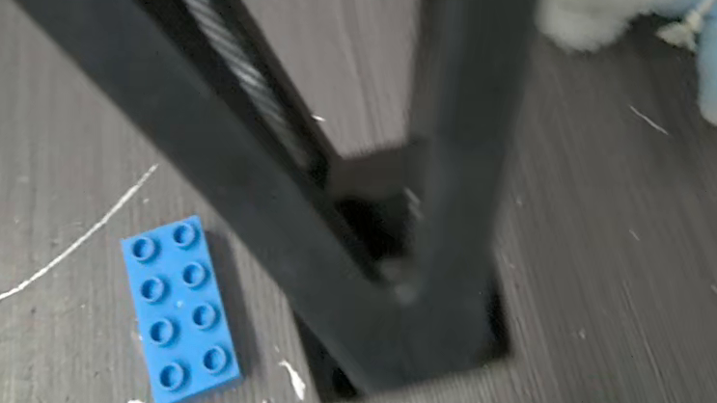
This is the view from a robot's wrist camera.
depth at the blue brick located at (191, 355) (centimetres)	25.0
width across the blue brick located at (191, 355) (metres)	0.032
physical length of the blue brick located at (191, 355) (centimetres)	6.5
